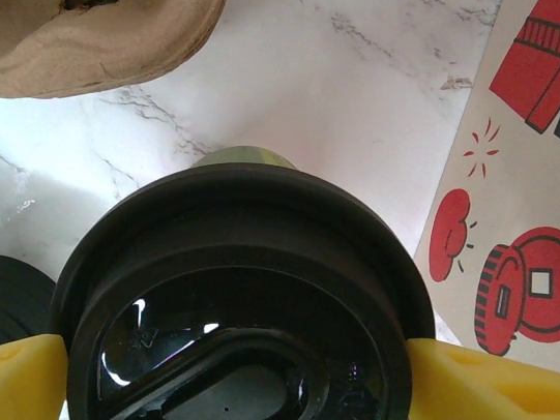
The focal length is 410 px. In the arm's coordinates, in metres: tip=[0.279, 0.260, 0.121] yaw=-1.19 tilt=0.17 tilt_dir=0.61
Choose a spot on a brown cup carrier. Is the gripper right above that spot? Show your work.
Brown cup carrier: pixel (9, 23)
Spot straight below the gripper: (234, 357)
Error right in the picture ≈ -0.079 m
Error up in the picture ≈ 0.081 m
Picture right, in the arm's axes = (cos(yaw), sin(yaw)) = (cos(-1.19), sin(-1.19)) = (0.372, -0.928)
Picture up, in the arm's axes = (-sin(yaw), cos(yaw)) = (0.928, 0.372)
Move = error right × picture right + error up × picture up = -0.079 × (0.372, -0.928) + 0.081 × (0.928, 0.372) = (0.046, 0.103) m
Goal = tip + move = (0.279, 0.260) + (0.046, 0.103) = (0.325, 0.363) m
Length of the move = √(0.046² + 0.103²) = 0.113 m
Lined up (within 0.02 m)? 0.113 ≥ 0.02, so no
